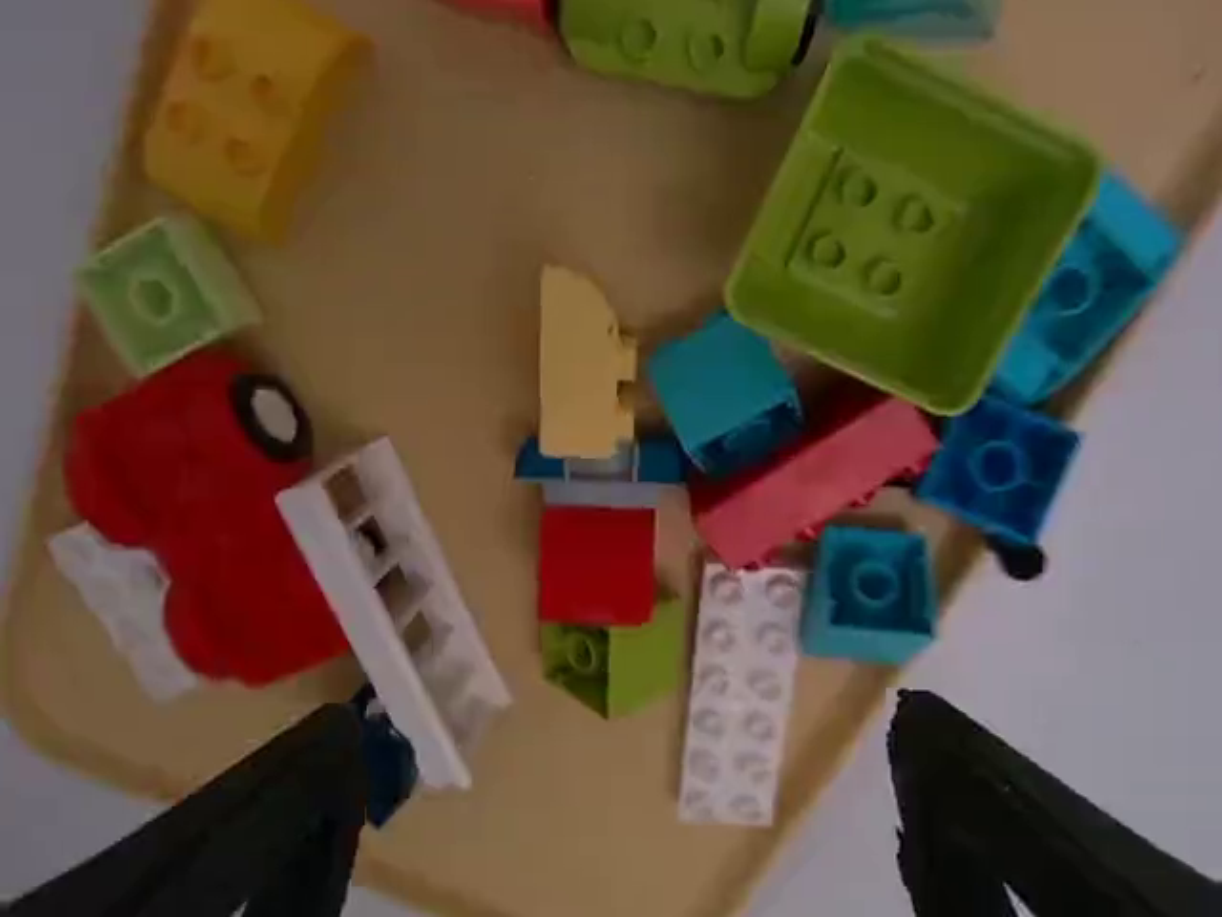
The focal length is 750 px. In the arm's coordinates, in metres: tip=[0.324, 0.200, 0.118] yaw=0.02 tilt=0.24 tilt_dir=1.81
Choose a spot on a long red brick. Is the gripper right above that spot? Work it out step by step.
Long red brick: at (812, 469)
Spot straight below the gripper: (653, 491)
Offset right in the image ≈ 0.042 m
Offset up in the image ≈ 0.010 m
Image right, in the arm's axes = (cos(yaw), sin(yaw)) = (cos(0.02), sin(0.02)) = (1.000, 0.020)
Image up, in the arm's axes = (-sin(yaw), cos(yaw)) = (-0.020, 1.000)
Move = offset right × image right + offset up × image up = 0.042 × (1.000, 0.020) + 0.010 × (-0.020, 1.000) = (0.042, 0.011) m
Target = tip + move = (0.324, 0.200) + (0.042, 0.011) = (0.366, 0.211) m
Length of the move = √(0.042² + 0.011²) = 0.043 m
Lined up (within 0.02 m)? 0.043 ≥ 0.02, so no
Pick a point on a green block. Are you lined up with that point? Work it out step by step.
Green block: at (613, 660)
Spot straight below the gripper: (653, 491)
Offset right in the image ≈ -0.011 m
Offset up in the image ≈ -0.049 m
Image right, in the arm's axes = (cos(yaw), sin(yaw)) = (cos(0.02), sin(0.02)) = (1.000, 0.020)
Image up, in the arm's axes = (-sin(yaw), cos(yaw)) = (-0.020, 1.000)
Move = offset right × image right + offset up × image up = -0.011 × (1.000, 0.020) + (-0.049) × (-0.020, 1.000) = (-0.010, -0.049) m
Target = tip + move = (0.324, 0.200) + (-0.010, -0.049) = (0.314, 0.151) m
Length of the move = √((-0.010)² + (-0.049)²) = 0.050 m
Lined up (within 0.02 m)? 0.050 ≥ 0.02, so no
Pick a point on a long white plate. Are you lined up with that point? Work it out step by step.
Long white plate: at (739, 698)
Spot straight below the gripper: (653, 491)
Offset right in the image ≈ 0.028 m
Offset up in the image ≈ -0.072 m
Image right, in the arm's axes = (cos(yaw), sin(yaw)) = (cos(0.02), sin(0.02)) = (1.000, 0.020)
Image up, in the arm's axes = (-sin(yaw), cos(yaw)) = (-0.020, 1.000)
Move = offset right × image right + offset up × image up = 0.028 × (1.000, 0.020) + (-0.072) × (-0.020, 1.000) = (0.029, -0.071) m
Target = tip + move = (0.324, 0.200) + (0.029, -0.071) = (0.353, 0.129) m
Length of the move = √(0.029² + (-0.071)²) = 0.077 m
Lined up (within 0.02 m)? 0.077 ≥ 0.02, so no
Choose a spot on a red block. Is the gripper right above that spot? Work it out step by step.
Red block: at (598, 562)
Spot straight below the gripper: (653, 491)
Offset right in the image ≈ -0.015 m
Offset up in the image ≈ -0.020 m
Image right, in the arm's axes = (cos(yaw), sin(yaw)) = (cos(0.02), sin(0.02)) = (1.000, 0.020)
Image up, in the arm's axes = (-sin(yaw), cos(yaw)) = (-0.020, 1.000)
Move = offset right × image right + offset up × image up = -0.015 × (1.000, 0.020) + (-0.020) × (-0.020, 1.000) = (-0.015, -0.020) m
Target = tip + move = (0.324, 0.200) + (-0.015, -0.020) = (0.309, 0.180) m
Length of the move = √((-0.015)² + (-0.020)²) = 0.025 m
Lined up (within 0.02 m)? 0.025 ≥ 0.02, so no
